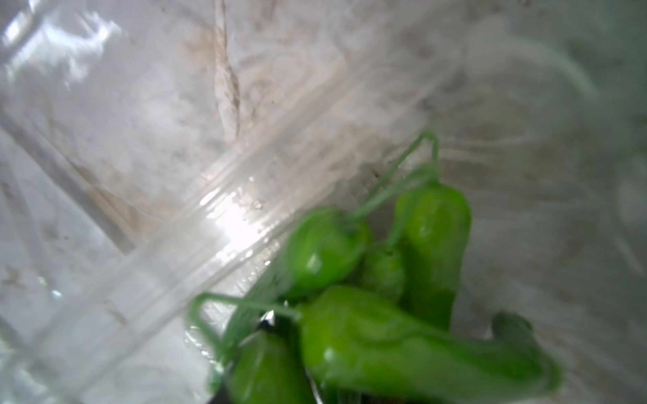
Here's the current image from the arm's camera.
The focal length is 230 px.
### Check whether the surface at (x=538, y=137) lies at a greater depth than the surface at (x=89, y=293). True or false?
false

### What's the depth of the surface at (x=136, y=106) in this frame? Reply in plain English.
9.8 centimeters.

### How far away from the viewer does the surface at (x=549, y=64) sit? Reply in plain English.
Roughly 9.0 centimeters.

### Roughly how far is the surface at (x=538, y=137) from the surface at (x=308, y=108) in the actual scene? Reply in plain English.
~9.3 centimeters

